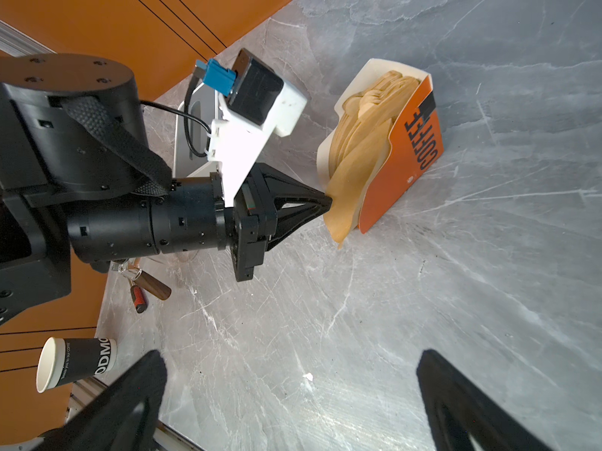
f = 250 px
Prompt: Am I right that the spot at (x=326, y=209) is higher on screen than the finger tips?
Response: Yes.

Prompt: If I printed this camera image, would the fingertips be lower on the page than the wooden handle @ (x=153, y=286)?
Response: Yes.

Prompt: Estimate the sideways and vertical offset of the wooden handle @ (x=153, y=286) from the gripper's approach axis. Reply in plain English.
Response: Shift 22.9 cm left and 19.5 cm down.

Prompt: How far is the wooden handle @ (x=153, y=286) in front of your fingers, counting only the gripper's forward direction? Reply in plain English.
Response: The wooden handle @ (x=153, y=286) is 26.6 cm ahead.

